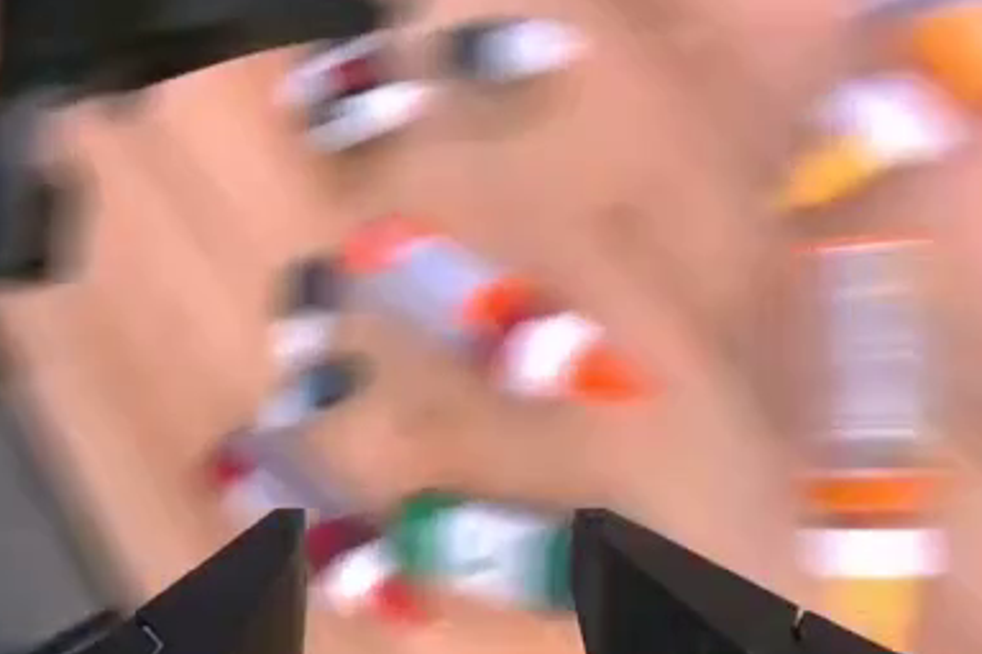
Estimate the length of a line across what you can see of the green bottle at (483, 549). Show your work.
Real span ≈ 3.5 cm
Edges: (475, 596), (493, 503)
Span in pixels = sqrt((493 - 475)^2 + (596 - 503)^2) = 95 px
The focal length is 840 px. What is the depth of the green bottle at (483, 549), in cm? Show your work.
Depth = focal length * real span / span in pixels = 840 * 3.5 / 95 = 30.9 cm
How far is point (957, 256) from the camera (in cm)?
23.8
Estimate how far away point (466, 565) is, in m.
0.30
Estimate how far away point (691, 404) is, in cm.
28.3
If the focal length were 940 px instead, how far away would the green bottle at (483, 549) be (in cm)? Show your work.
Depth = focal length * real span / span in pixels = 940 * 3.5 / 95 = 34.6 cm
